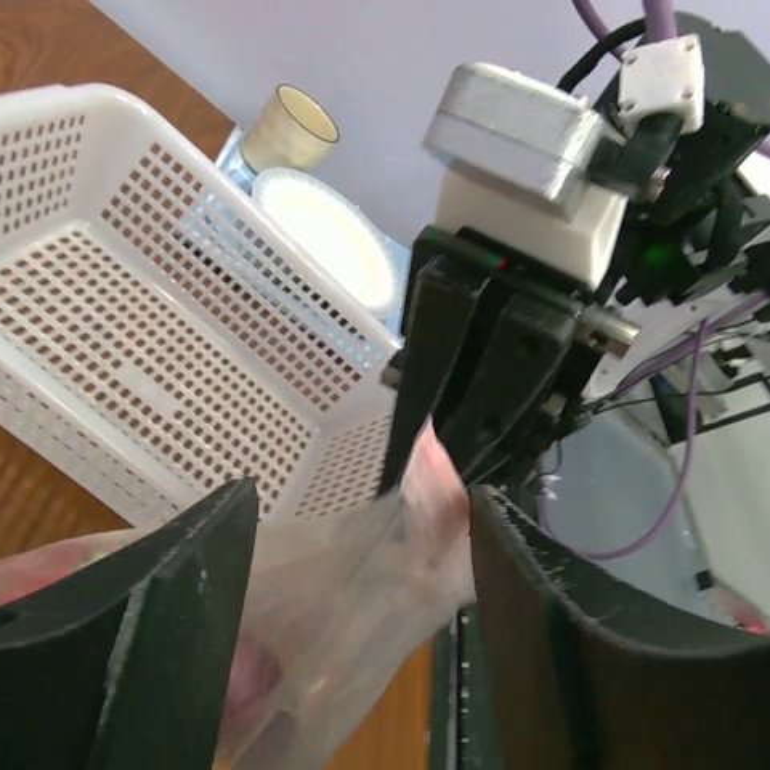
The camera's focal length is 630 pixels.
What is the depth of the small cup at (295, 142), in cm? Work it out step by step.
Real size ≈ 8.4 cm
Endpoints: (258, 117), (320, 160)
Size in pixels = √((320 - 258)² + (160 - 117)²) = 75 px
Depth = focal length × real size / size in pixels = 630 × 8.4 / 75 = 70.6 cm
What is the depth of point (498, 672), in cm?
10.9
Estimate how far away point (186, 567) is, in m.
0.100
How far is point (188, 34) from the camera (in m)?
0.773
